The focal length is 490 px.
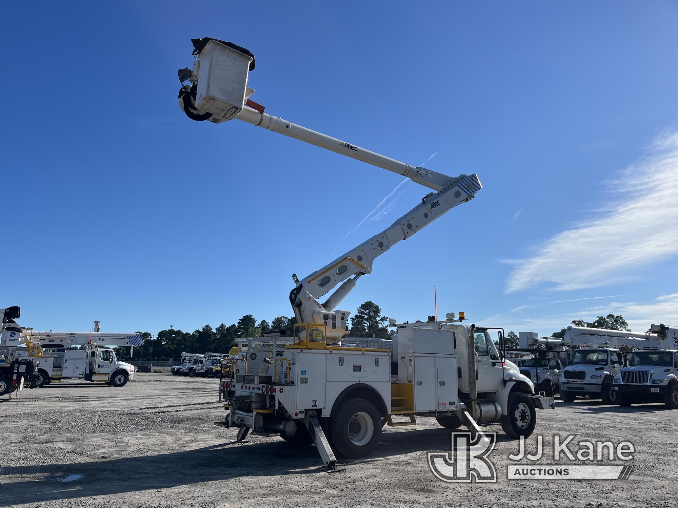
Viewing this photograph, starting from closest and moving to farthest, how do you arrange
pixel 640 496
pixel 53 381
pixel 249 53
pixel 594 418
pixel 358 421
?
pixel 640 496 < pixel 249 53 < pixel 358 421 < pixel 594 418 < pixel 53 381

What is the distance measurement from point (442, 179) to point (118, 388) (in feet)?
84.4

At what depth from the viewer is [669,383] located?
70.0ft

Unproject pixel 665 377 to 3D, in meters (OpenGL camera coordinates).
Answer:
(14.30, -5.42, -21.36)

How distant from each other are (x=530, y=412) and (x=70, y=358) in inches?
1114

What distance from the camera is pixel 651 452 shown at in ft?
33.4

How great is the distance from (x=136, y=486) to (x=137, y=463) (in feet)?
6.26

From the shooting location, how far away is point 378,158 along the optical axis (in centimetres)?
1226

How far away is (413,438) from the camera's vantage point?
12.2 m

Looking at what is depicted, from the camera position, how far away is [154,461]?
920cm

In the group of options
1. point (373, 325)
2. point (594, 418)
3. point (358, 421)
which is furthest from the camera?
point (373, 325)

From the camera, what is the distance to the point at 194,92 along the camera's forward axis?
26.7 feet

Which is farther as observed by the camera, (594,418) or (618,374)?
(618,374)

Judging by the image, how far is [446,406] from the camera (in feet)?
35.2

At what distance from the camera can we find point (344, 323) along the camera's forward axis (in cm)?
1062

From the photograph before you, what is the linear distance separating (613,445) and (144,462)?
1005 cm

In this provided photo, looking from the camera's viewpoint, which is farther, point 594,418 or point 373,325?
point 373,325

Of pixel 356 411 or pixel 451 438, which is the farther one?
pixel 451 438

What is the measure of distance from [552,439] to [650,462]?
9.36 ft

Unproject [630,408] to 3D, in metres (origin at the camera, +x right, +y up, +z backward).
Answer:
(13.10, -6.94, -21.94)

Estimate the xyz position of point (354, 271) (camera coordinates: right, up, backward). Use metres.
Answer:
(0.37, -0.42, -11.86)

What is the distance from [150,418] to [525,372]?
61.5ft

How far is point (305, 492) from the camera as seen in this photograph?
274 inches
